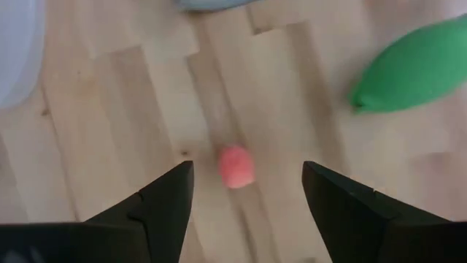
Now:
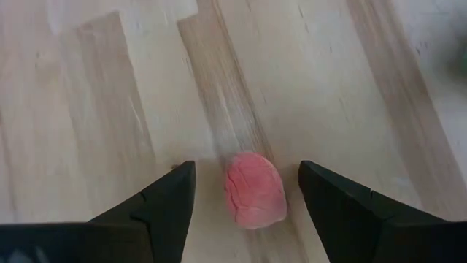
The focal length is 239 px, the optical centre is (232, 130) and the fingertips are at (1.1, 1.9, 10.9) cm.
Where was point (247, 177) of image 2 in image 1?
[231, 160]
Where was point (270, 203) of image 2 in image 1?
[245, 173]
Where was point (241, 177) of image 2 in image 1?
[228, 159]
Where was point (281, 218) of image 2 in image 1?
[250, 181]
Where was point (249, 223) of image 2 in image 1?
[233, 184]
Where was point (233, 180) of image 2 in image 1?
[223, 161]
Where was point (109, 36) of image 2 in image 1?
[134, 63]
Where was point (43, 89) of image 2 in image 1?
[84, 97]
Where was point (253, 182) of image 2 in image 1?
[235, 162]
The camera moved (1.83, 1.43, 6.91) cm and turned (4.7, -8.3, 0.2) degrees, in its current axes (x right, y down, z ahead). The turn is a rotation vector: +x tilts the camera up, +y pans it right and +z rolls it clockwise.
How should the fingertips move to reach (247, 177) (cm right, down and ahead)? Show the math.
Match in image 1: (231, 160)
Lens distortion: small
Without the rotation = (231, 160) rotated by (-4.7, 8.3, -0.2) degrees = (266, 181)
Shift in x = 266 − 247 = 19 px
Pixels from centre = 266 − 232 = 34 px
Depth = (focal length × move right − pixels from centre × move ahead) ÷ shift = (239 × 1.83 − 34 × 6.91) ÷ 19 = (437.37 − 234.94) ÷ 19 = 202.43 ÷ 19 = 10.7 cm
Right of the camera = (x − centre x) × depth ÷ focal length = (247 − 232) × 10.7 ÷ 239 = 0.7 cm
Down from the camera = (y − centre y) × depth ÷ focal length = (177 − 130) × 10.7 ÷ 239 = 2.1 cm
Offset = (right, down, depth) − fingertips = (0.7, 2.1, 10.7) − (1.1, 1.9, 10.9) = (-0.4, 0.2, -0.2) cm
Between the fingers? yes
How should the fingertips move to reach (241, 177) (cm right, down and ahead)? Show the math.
Match in image 1: (228, 159)
Lens distortion: small
Without the rotation = (228, 159) rotated by (-4.7, 8.3, -0.2) degrees = (263, 179)
Shift in x = 263 − 241 = 22 px
Pixels from centre = 263 − 232 = 31 px
Depth = (focal length × move right − pixels from centre × move ahead) ÷ shift = (239 × 1.83 − 31 × 6.91) ÷ 22 = (437.37 − 214.21) ÷ 22 = 223.16 ÷ 22 = 10.1 cm
Right of the camera = (x − centre x) × depth ÷ focal length = (241 − 232) × 10.1 ÷ 239 = 0.4 cm
Down from the camera = (y − centre y) × depth ÷ focal length = (177 − 130) × 10.1 ÷ 239 = 2.0 cm
Offset = (right, down, depth) − fingertips = (0.4, 2.0, 10.1) − (1.1, 1.9, 10.9) = (-0.7, 0.1, -0.8) cm
Between the fingers? yes
